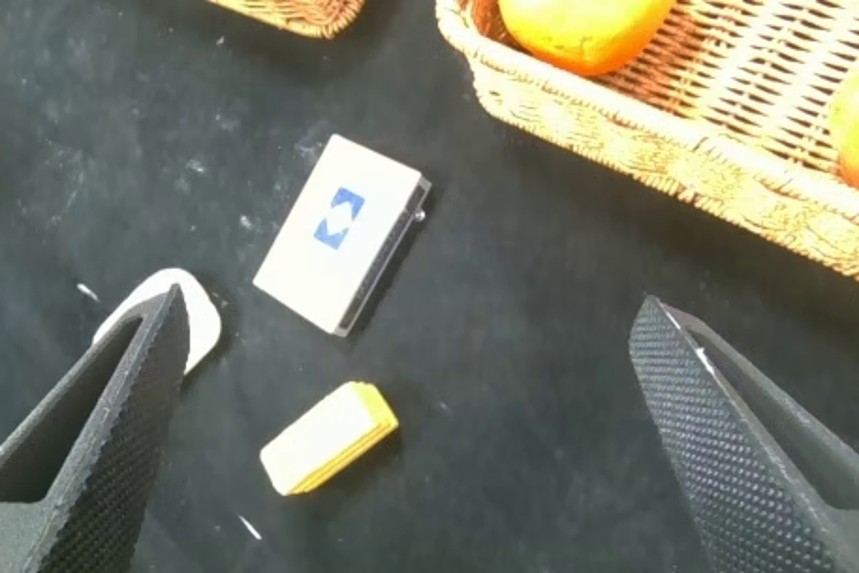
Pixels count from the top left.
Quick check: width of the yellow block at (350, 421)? Approx. 3.2cm.
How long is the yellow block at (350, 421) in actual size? Approx. 7.2cm.
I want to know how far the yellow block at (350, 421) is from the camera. Approx. 30.4cm.
